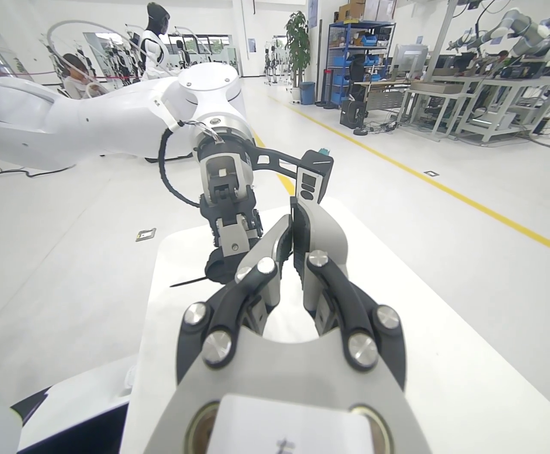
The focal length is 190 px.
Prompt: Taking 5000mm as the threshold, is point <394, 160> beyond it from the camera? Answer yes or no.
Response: No

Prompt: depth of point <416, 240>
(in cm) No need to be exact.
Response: 137

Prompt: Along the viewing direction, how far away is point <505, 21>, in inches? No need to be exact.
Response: 67

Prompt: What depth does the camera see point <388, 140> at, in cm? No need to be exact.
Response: 288

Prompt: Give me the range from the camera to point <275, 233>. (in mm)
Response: 107

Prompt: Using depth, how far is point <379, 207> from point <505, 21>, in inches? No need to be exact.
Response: 105

